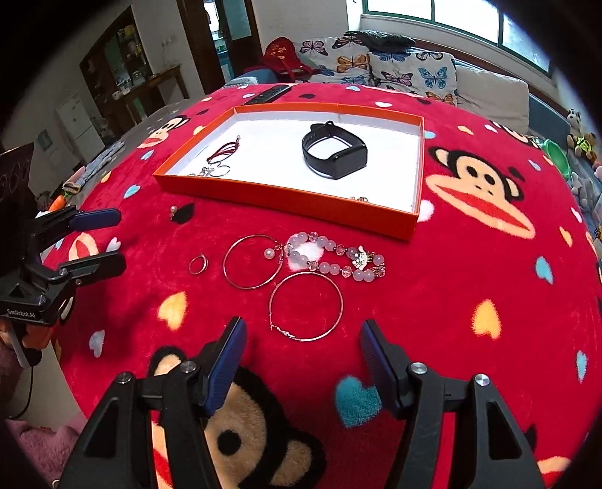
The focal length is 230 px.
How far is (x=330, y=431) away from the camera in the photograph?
10.5 centimetres

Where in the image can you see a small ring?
[197, 264]

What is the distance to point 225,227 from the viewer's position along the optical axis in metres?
0.198

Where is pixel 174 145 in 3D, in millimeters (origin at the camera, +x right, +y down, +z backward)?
(-228, -204, -331)

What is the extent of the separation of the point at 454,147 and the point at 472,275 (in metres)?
0.205

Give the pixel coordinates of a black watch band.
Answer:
(334, 152)

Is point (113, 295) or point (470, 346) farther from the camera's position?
point (113, 295)

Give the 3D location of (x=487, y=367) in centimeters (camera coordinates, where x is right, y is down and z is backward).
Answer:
(12.5, 7.3, -10.6)

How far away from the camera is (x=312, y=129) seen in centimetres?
25.7

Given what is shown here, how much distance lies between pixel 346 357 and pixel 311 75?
1719 millimetres

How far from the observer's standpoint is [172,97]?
2037 millimetres

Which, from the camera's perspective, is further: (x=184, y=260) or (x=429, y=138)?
(x=429, y=138)

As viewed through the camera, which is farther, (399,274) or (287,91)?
(287,91)

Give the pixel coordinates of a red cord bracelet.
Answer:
(225, 147)

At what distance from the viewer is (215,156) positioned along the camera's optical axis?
275 mm

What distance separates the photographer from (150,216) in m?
0.231

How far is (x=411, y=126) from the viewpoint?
23.8 cm

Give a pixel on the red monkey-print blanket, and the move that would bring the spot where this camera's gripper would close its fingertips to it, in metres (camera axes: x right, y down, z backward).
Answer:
(470, 271), offset (0.129, -0.028, -0.016)

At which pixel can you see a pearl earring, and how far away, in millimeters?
(174, 210), 226 millimeters

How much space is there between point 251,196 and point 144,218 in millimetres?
150

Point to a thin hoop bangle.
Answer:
(305,305)

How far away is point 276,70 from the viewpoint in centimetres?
115.4

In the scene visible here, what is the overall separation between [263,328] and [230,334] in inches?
2.12
